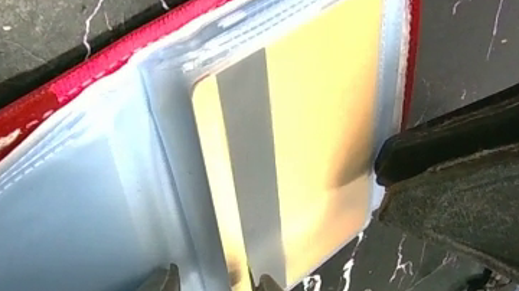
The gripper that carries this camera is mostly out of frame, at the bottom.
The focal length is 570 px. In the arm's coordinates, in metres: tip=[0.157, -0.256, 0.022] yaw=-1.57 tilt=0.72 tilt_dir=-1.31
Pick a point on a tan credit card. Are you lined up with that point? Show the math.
Tan credit card: at (284, 115)
Spot straight below the gripper: (205, 278)
Gap right in the image ≈ 0.023 m
Gap up in the image ≈ 0.042 m
Image right, in the arm's axes = (cos(yaw), sin(yaw)) = (cos(-1.57), sin(-1.57)) = (0.001, -1.000)
Image up, in the arm's axes = (-sin(yaw), cos(yaw)) = (1.000, 0.001)
Move = gap right * image right + gap up * image up = 0.023 * (0.001, -1.000) + 0.042 * (1.000, 0.001) = (0.042, -0.023) m
Goal = tip + move = (0.157, -0.256) + (0.042, -0.023) = (0.199, -0.279) m
Distance to move = sqrt(0.042^2 + (-0.023)^2) = 0.048 m
Lined up (within 0.02 m)? 0.048 >= 0.02, so no
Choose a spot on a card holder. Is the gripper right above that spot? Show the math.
Card holder: at (215, 159)
Spot straight below the gripper: (205, 278)
Gap right in the image ≈ 0.003 m
Gap up in the image ≈ 0.038 m
Image right, in the arm's axes = (cos(yaw), sin(yaw)) = (cos(-1.57), sin(-1.57)) = (0.001, -1.000)
Image up, in the arm's axes = (-sin(yaw), cos(yaw)) = (1.000, 0.001)
Move = gap right * image right + gap up * image up = 0.003 * (0.001, -1.000) + 0.038 * (1.000, 0.001) = (0.038, -0.003) m
Goal = tip + move = (0.157, -0.256) + (0.038, -0.003) = (0.195, -0.259) m
Distance to move = sqrt(0.038^2 + (-0.003)^2) = 0.038 m
Lined up (within 0.02 m)? 0.038 >= 0.02, so no
